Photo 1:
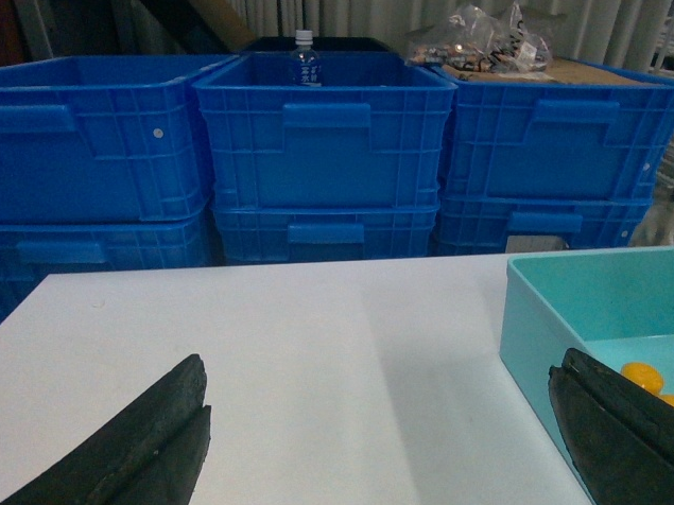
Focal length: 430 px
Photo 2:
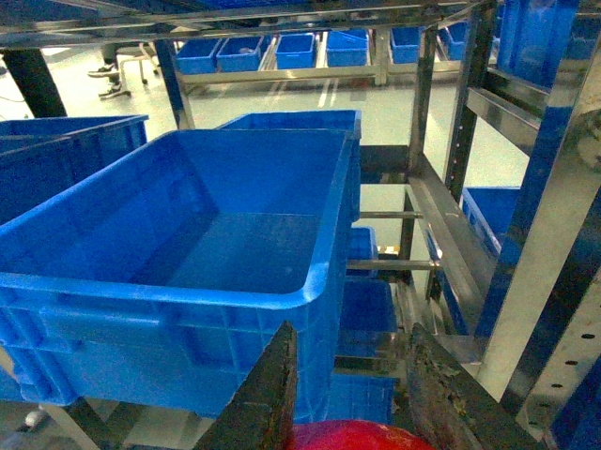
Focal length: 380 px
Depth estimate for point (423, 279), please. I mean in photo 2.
About 133.8 cm from the camera.
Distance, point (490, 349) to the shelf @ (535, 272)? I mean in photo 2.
Somewhere around 11.1 cm.
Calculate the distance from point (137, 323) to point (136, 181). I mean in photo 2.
Looks like 34.5 cm.
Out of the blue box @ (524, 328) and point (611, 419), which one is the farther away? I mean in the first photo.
It's the blue box @ (524, 328).
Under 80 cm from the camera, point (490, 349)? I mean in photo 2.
Yes
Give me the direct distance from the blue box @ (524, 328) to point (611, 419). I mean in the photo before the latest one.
Approximately 27.9 cm.
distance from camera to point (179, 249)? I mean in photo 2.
I'd estimate 61.8 cm.
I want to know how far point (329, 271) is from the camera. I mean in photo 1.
Maybe 53.9 cm.
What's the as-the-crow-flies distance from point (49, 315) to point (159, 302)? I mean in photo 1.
That's roughly 11.3 cm.
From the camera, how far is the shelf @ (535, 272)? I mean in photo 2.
It's roughly 32.1 cm from the lens.
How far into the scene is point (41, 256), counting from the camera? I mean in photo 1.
It's 54.4 cm away.
